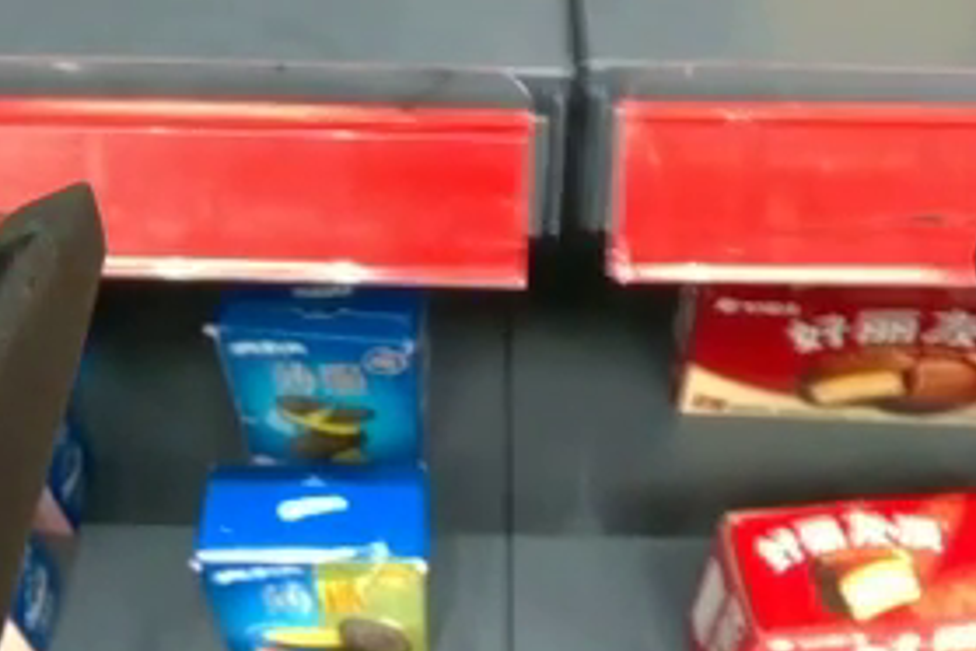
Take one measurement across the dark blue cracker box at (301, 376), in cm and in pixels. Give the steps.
True size ~ 9.4 cm
Endpoints: (229, 376), (421, 376)
Size in the image = 421 - 229 = 192 px
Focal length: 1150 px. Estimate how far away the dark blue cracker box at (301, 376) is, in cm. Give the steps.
Depth = focal length * true size / size in the image = 1150 * 9.4 / 192 = 56.3 cm
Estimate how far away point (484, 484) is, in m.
0.628
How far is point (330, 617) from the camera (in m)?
0.507
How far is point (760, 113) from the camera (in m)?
0.233
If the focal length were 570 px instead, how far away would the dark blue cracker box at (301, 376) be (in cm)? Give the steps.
Depth = focal length * true size / size in the image = 570 * 9.4 / 192 = 27.9 cm
